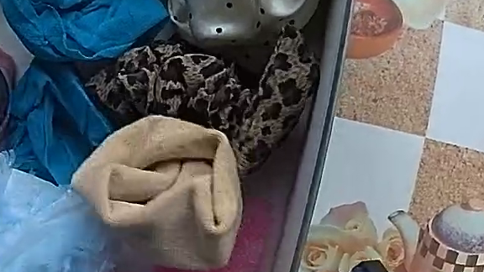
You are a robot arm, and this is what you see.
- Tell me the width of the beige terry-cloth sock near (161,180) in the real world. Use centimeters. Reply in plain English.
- Looks like 5.9 centimeters.
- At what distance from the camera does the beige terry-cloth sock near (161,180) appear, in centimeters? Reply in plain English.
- It's about 18.4 centimeters away.
